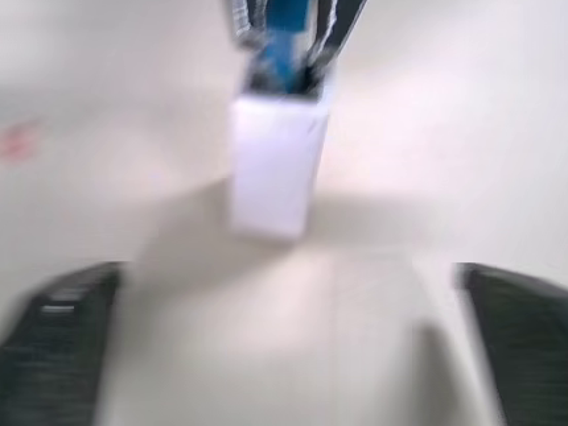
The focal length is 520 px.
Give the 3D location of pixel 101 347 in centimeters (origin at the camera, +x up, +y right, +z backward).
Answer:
(-2.3, -3.1, -8.5)

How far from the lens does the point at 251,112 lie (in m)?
0.085

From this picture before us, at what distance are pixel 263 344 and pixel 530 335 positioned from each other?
0.046 meters

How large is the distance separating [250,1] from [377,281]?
61mm

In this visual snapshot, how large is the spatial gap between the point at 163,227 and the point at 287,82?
0.043 m

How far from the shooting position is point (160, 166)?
0.117 m

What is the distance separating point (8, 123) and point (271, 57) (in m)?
0.072

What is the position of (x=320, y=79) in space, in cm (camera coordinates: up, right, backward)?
(2.1, 0.6, -8.5)

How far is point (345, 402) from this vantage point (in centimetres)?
9.6

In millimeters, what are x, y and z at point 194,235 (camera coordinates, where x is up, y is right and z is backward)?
(-5, -19, -110)

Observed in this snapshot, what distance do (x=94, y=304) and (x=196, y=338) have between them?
2.3 cm

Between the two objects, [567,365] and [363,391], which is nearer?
[567,365]

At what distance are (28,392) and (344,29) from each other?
66 millimetres

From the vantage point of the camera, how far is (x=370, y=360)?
3.97 inches

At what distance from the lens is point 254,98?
8.3 cm

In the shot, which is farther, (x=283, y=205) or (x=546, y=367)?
(x=283, y=205)

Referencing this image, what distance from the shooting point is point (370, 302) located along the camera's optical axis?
107mm

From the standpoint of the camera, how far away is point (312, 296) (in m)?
0.106

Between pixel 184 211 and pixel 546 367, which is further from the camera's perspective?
pixel 184 211

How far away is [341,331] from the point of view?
10.3cm

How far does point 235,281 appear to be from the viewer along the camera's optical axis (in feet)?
0.347
